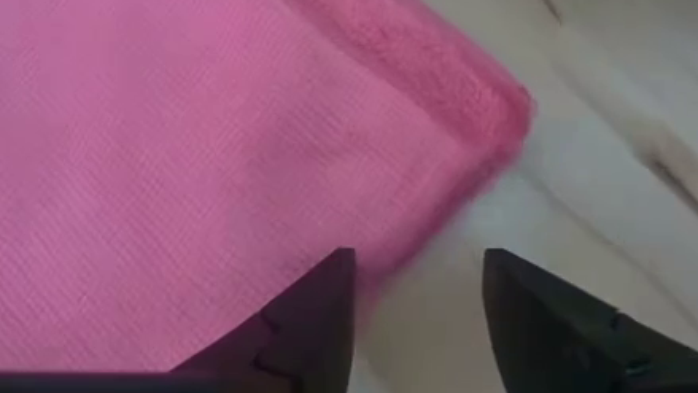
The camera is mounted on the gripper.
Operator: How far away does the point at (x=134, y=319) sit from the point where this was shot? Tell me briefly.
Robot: Looks like 5.0 in.
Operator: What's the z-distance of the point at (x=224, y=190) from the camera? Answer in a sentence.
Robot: The point at (x=224, y=190) sits about 5.0 in away.
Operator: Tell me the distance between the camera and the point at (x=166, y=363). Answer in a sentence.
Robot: It's about 4.9 in away.
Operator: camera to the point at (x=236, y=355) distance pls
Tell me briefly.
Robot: Roughly 2.5 in from the viewpoint.
